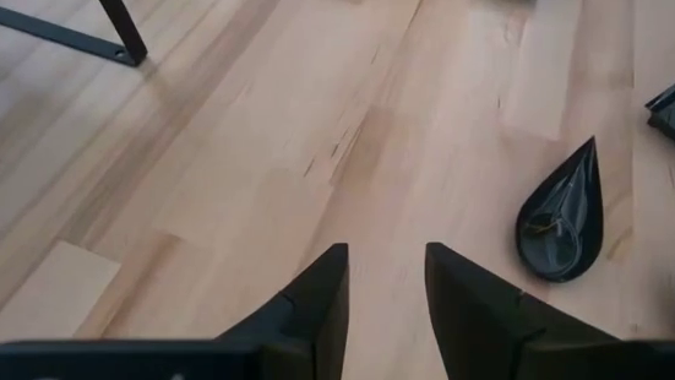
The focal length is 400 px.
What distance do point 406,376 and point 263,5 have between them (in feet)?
0.995

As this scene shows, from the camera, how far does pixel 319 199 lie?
24.7 centimetres

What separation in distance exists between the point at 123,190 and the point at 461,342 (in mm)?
234

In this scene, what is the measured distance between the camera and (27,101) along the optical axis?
28.3 cm

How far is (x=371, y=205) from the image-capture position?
24.5cm

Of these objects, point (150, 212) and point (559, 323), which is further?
point (150, 212)

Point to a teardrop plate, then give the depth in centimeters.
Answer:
[561, 216], 22.8 centimeters

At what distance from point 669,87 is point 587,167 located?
0.145 metres

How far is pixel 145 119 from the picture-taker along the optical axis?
0.276 metres

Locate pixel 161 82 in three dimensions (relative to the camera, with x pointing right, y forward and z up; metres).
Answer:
(-0.128, 0.294, 0.078)

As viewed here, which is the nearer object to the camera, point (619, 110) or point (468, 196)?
point (468, 196)

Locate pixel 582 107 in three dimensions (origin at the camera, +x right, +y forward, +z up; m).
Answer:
(0.184, 0.289, 0.062)

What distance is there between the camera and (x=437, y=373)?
7.79 inches

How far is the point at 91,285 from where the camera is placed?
0.719ft

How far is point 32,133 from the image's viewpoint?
26.9 cm

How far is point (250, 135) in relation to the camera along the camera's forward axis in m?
0.271

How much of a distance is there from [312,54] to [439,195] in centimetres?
15.0

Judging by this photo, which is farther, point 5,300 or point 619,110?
point 619,110
